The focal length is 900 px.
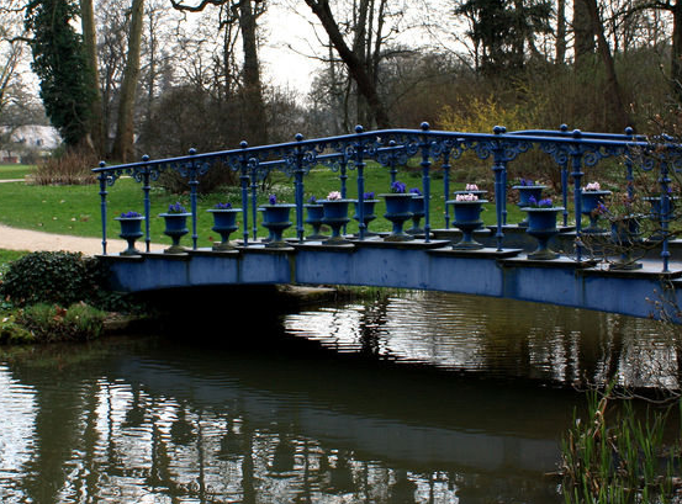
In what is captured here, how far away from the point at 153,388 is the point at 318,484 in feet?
10.4

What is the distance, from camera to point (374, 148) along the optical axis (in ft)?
28.4

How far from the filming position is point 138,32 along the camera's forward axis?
94.7 ft

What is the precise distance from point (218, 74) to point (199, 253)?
553 inches

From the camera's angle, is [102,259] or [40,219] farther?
[40,219]

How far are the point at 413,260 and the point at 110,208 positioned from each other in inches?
507

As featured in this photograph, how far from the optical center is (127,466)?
21.3 feet

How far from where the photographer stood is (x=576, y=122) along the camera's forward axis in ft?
64.5

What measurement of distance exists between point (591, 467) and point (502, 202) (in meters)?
3.11

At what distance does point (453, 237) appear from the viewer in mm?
10431

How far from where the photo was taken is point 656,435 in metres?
5.79

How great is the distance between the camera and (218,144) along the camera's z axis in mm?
20606

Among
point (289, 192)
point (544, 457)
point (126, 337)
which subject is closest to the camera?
point (544, 457)

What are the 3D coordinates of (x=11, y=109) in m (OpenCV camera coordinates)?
(-22.84, -9.93, 62.00)

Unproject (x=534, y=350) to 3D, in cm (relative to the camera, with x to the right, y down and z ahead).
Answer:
(214, 109, 1006)

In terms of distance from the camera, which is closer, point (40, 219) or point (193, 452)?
point (193, 452)

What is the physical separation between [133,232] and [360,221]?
3239 millimetres

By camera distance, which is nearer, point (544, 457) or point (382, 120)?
point (544, 457)

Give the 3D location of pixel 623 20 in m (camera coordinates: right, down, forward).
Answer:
(5.43, -4.46, 17.10)

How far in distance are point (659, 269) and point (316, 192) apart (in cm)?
1543

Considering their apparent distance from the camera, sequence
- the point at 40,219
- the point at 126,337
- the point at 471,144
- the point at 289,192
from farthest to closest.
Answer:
the point at 289,192
the point at 40,219
the point at 126,337
the point at 471,144

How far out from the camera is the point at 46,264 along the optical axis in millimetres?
11386

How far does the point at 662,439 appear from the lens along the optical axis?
6.77 m
